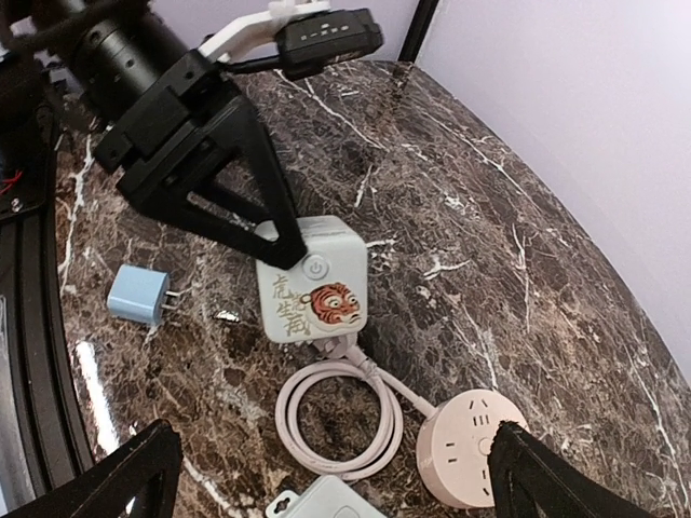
> If the photo were rotated 90 degrees clockwise, which would be further left: the white power strip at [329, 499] or the white plug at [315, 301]?
the white power strip
> If you scatter-plot the objects' pixel coordinates on matplotlib's default y-up axes without inverting them, which of the white plug or the white power strip is plotted lower?
the white plug
